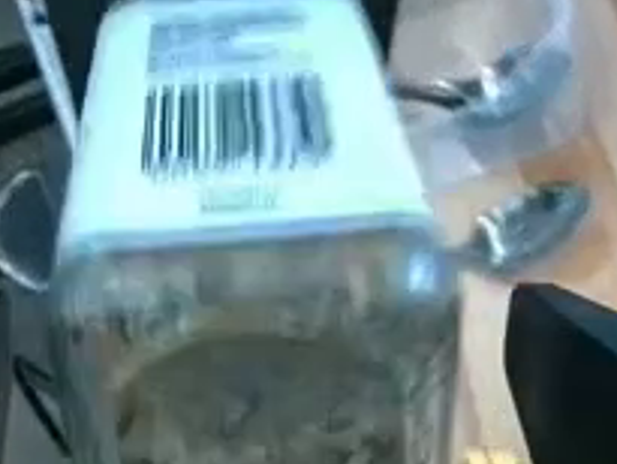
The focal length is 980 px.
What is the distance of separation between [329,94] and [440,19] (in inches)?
18.48

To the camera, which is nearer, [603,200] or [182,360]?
[182,360]

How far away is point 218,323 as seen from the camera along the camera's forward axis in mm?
102

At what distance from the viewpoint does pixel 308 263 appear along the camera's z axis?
0.337ft

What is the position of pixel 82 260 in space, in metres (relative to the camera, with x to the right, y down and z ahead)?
(-0.024, 0.003, 0.103)

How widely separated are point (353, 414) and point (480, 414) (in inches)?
13.62

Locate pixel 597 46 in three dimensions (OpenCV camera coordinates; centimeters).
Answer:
(14.8, -9.7, 52.6)

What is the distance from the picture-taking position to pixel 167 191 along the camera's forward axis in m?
0.109

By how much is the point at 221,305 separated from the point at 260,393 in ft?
0.036

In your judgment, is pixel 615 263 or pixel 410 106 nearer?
pixel 615 263

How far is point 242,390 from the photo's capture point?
0.106m

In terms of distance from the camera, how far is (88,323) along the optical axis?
10.2 centimetres

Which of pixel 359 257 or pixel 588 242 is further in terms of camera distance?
pixel 588 242

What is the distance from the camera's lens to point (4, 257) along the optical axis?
1.280 meters

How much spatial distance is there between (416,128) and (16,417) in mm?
1291

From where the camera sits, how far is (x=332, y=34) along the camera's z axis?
5.48 inches

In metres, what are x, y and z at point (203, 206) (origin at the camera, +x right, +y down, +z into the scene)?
(-0.012, -0.003, 0.107)

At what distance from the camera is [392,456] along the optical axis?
0.365 ft

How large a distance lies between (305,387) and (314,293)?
0.011m

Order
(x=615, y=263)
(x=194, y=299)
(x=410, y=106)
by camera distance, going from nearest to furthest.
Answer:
(x=194, y=299)
(x=615, y=263)
(x=410, y=106)

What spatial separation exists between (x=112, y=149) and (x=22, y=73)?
2.084 ft

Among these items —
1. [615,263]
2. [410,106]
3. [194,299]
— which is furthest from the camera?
[410,106]

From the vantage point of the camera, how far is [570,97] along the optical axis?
0.503m
